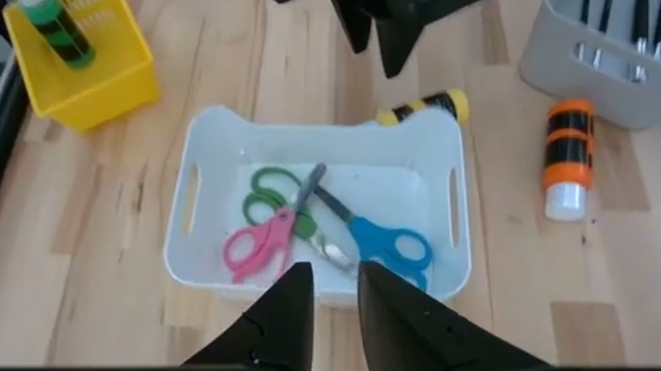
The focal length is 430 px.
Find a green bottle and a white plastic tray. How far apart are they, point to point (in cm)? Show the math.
Green bottle: pixel (50, 19), depth ≈ 40.6 cm
White plastic tray: pixel (394, 164), depth ≈ 37.1 cm
Difference across the image ≈ 35.1 cm
Depth difference = 40.6 − 37.1 = 3.5 cm
Total distance = √(difference across the image² + depth difference²) = √(35.1² + 3.5²) = 35.3 cm
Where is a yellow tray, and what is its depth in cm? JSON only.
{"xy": [89, 94], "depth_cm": 37.7}
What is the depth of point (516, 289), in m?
0.33
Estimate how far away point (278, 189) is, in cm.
37.6
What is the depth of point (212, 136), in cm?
33.7
